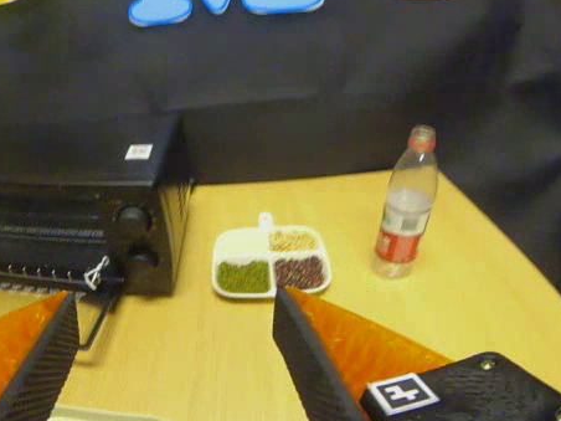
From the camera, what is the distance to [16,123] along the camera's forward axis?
598 millimetres

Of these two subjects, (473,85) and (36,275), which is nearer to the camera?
(36,275)

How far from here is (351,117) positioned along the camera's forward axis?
0.71 m

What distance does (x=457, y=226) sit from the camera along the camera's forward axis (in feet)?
2.03

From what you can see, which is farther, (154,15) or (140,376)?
(154,15)

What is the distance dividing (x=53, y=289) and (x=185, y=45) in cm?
47.2

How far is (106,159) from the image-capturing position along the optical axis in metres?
0.43

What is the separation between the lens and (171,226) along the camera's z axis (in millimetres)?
444

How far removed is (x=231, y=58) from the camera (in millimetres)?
613

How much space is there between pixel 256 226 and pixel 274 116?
0.733 feet

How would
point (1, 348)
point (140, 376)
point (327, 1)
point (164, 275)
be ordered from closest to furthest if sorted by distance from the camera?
point (1, 348) → point (140, 376) → point (164, 275) → point (327, 1)

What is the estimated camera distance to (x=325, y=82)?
26.17 inches

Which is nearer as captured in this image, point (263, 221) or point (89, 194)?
point (89, 194)

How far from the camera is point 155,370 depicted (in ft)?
1.21

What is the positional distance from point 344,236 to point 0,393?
0.56 metres

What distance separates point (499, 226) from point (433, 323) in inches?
23.51

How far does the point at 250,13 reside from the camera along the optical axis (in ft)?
1.89

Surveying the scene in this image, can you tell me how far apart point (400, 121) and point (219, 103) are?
350 mm

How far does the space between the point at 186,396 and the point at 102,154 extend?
13.07 inches

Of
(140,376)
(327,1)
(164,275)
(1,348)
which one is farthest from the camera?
(327,1)

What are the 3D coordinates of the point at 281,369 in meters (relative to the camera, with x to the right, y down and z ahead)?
(0.012, 0.186, 0.384)

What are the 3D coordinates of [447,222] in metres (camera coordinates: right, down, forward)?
(0.282, 0.036, 0.630)

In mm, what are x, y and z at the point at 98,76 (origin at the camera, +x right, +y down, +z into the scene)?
(-302, -254, 584)
